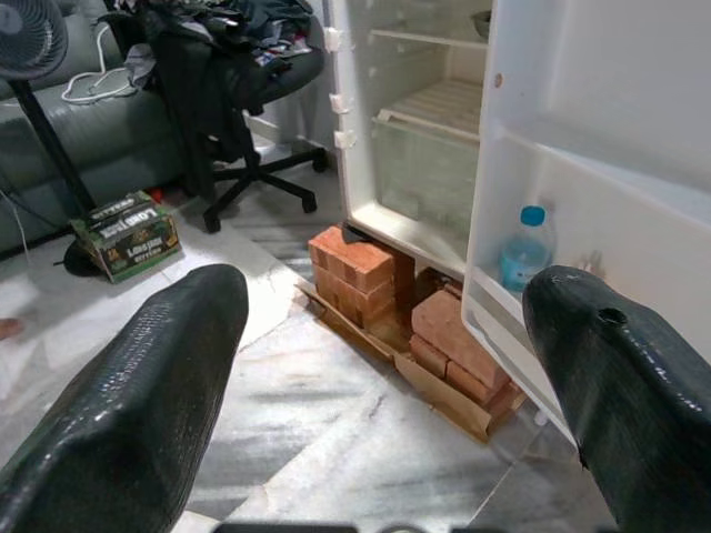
Is the width of the green box @ x=129, y=233 under 0.16m?
[a] Yes
[b] No
b
In terms of the image's left and right, which way does the blue cap @ x=531, y=213 go to reach the green box @ x=129, y=233?
[a] right
[b] left
b
Is the green box @ x=129, y=233 supposed to come closer to the camera or go farther from the camera to get to the blue cap @ x=531, y=213?
[a] farther
[b] closer
b
